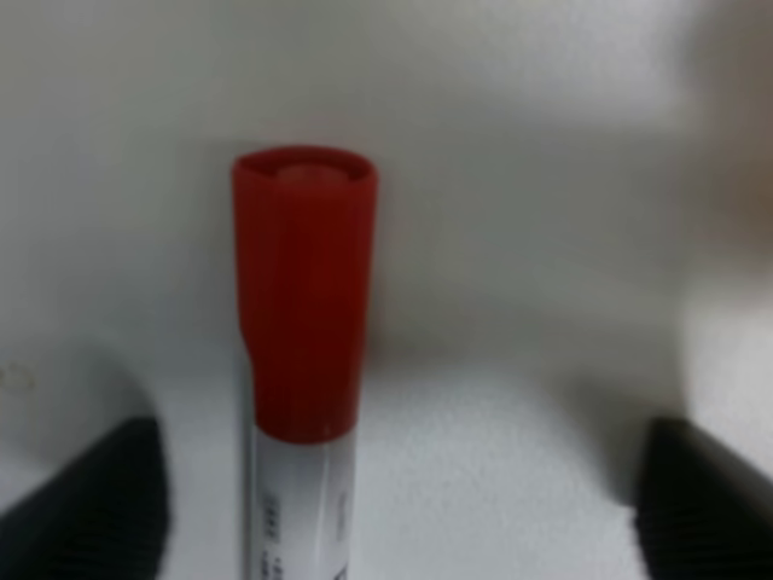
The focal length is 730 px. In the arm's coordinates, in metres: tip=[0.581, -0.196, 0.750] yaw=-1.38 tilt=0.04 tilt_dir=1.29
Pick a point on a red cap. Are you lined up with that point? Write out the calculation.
Red cap: at (304, 199)
Going straight down, the gripper lands at: (404, 474)
Gap right in the picture ~ -0.012 m
Gap up in the picture ~ 0.051 m
Picture right, in the arm's axes = (cos(yaw), sin(yaw)) = (cos(-1.38), sin(-1.38)) = (0.190, -0.982)
Picture up, in the arm's axes = (-sin(yaw), cos(yaw)) = (0.982, 0.190)
Move = gap right * picture right + gap up * picture up = -0.012 * (0.190, -0.982) + 0.051 * (0.982, 0.190) = (0.048, 0.021) m
New position = tip + move = (0.581, -0.196) + (0.048, 0.021) = (0.629, -0.175) m
Distance to move = sqrt(0.048**2 + 0.021**2) = 0.052 m
Lined up (within 0.02 m)? 0.052 >= 0.02, so no
